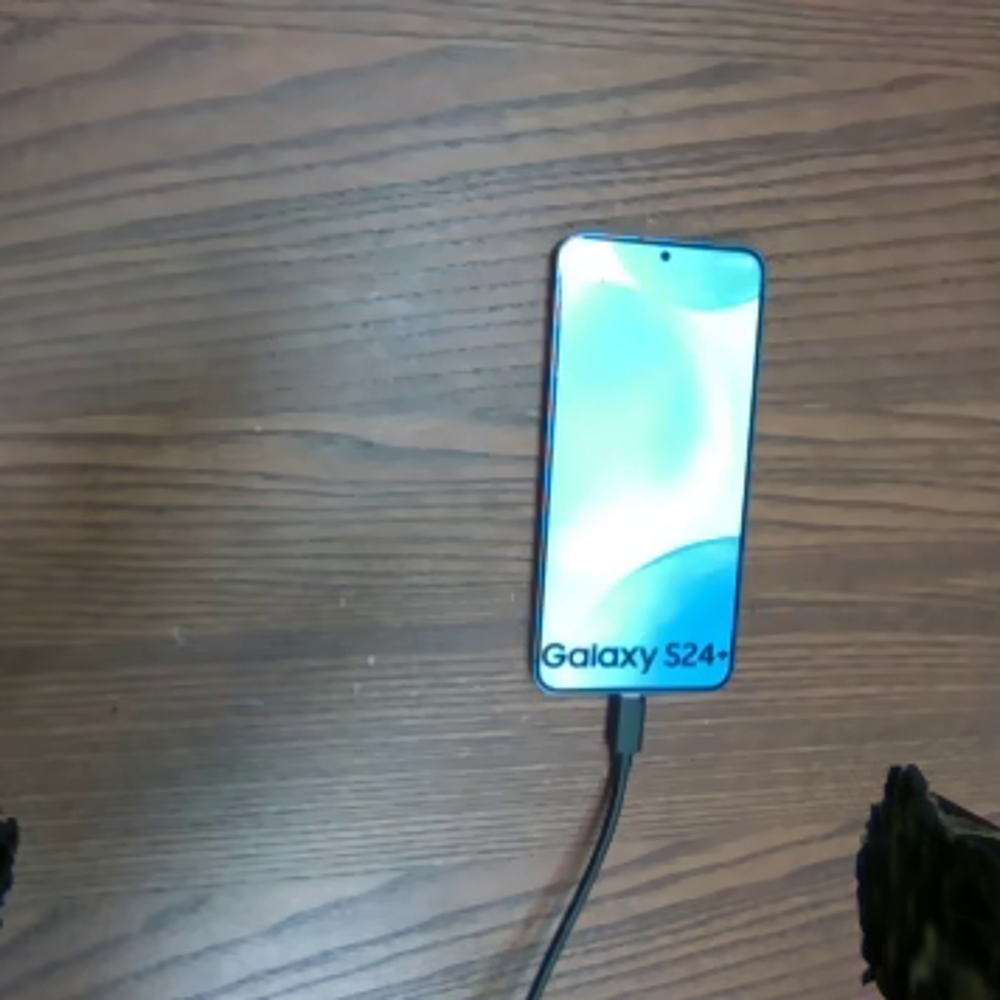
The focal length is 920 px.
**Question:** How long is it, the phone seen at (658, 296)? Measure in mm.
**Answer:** Roughly 157 mm at its longest.

